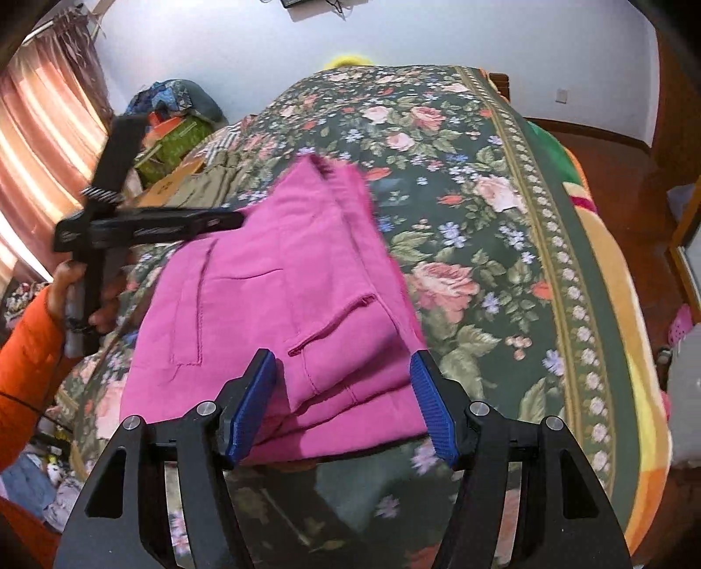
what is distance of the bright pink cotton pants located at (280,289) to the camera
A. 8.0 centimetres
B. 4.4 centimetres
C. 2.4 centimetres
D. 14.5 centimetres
D

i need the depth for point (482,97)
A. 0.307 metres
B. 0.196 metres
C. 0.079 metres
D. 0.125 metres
A

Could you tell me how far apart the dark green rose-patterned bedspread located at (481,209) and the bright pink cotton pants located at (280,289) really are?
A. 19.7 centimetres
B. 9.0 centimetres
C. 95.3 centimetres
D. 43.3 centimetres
A

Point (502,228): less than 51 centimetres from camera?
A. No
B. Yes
B

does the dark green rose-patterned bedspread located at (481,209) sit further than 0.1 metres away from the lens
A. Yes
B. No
A

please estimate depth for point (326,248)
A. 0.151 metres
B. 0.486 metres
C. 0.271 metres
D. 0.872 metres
A

